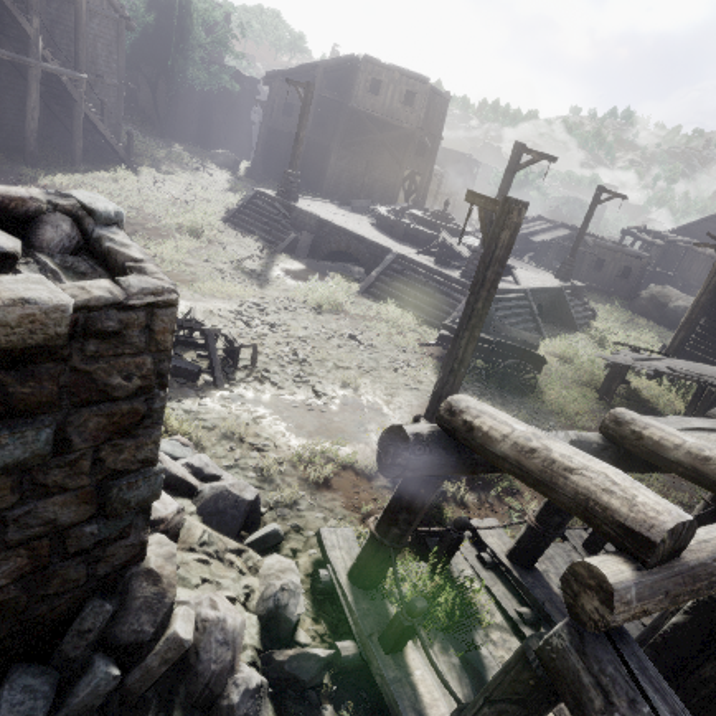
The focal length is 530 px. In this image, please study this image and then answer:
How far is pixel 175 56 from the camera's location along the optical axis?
38.5 m

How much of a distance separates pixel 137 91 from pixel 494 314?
42.6 metres

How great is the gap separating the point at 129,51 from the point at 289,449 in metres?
38.8

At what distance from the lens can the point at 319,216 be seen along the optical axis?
71.7 feet

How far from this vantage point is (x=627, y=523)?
3100 mm

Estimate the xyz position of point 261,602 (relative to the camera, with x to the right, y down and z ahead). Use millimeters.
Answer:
(-984, 2565, 5568)

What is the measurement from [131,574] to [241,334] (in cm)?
866

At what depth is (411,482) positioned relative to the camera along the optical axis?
539 centimetres

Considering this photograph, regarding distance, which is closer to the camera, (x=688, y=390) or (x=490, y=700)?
(x=490, y=700)

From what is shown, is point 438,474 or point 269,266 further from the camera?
point 269,266

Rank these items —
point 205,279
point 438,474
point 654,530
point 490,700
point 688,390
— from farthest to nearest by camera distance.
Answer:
point 688,390 > point 205,279 > point 438,474 > point 490,700 > point 654,530

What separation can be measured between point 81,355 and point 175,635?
2419 millimetres

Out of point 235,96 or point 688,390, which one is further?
point 235,96

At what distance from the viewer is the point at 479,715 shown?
366cm

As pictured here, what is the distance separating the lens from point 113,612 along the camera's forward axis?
4379 millimetres

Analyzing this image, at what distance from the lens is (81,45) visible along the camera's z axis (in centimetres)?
2344

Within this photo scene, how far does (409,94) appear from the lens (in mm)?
39310

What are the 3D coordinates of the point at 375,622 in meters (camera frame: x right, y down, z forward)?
(0.20, 2.84, 5.58)

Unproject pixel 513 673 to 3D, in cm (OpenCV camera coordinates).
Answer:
(108, 218, 348)

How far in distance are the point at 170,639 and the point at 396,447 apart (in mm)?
2433

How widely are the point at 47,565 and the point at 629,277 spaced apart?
40.5m

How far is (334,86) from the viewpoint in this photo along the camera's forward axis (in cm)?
4270

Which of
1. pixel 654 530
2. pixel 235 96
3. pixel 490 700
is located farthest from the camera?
pixel 235 96
